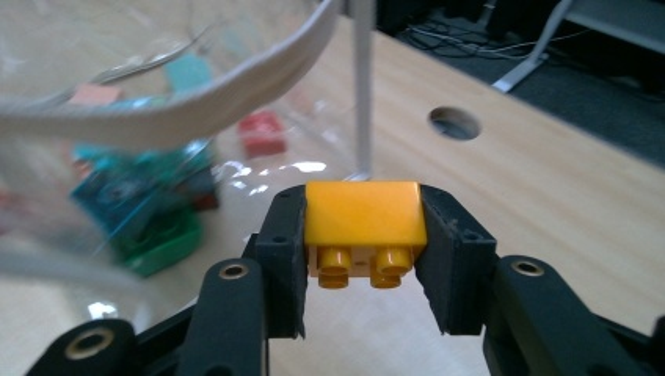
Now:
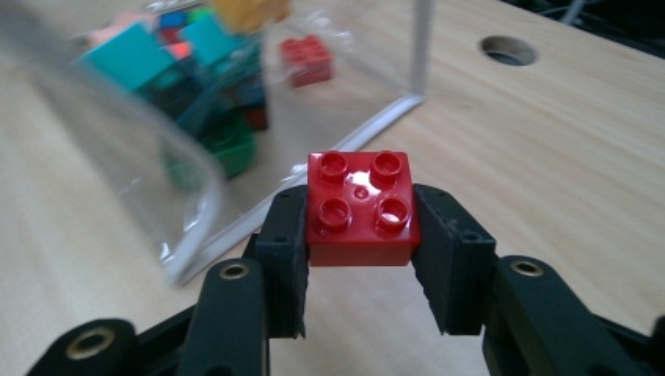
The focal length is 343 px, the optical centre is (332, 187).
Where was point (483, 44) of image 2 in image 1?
[433, 115]
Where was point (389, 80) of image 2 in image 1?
[340, 154]
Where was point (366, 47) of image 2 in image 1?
[322, 116]
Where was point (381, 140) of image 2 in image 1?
hidden
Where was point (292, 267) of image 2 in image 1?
on the gripper
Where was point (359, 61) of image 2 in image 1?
[314, 132]
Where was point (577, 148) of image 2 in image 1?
[505, 229]
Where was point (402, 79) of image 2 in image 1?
[350, 153]
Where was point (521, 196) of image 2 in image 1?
hidden
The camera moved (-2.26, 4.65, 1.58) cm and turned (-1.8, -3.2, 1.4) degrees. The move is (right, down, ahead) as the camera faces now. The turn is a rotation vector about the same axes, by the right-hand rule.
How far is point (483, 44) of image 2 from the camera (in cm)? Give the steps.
In image 1: (433, 115)
Lens distortion: small
With the camera's turn undone = (433, 115) rotated by (1.8, 3.2, -1.4) degrees = (453, 99)
Shift in y = 99 - 44 = 55 px
Pixels from centre = 99 - 187 = -88 px
Depth = (focal length × move down - pixels from centre × move ahead) / shift = (343 × 4.65 - (-88) × 1.58) / 55 = (1594.95 - (-139.04)) / 55 = 1733.99 / 55 = 31.5 cm
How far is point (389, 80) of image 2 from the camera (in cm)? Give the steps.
In image 1: (340, 154)
Lens distortion: small
With the camera's turn undone = (340, 154) rotated by (1.8, 3.2, -1.4) degrees = (358, 143)
Shift in y = 143 - 80 = 63 px
Pixels from centre = 143 - 187 = -44 px
Depth = (focal length × move down - pixels from centre × move ahead) / shift = (343 × 4.65 - (-44) × 1.58) / 63 = (1594.95 - (-69.52)) / 63 = 1664.47 / 63 = 26.4 cm
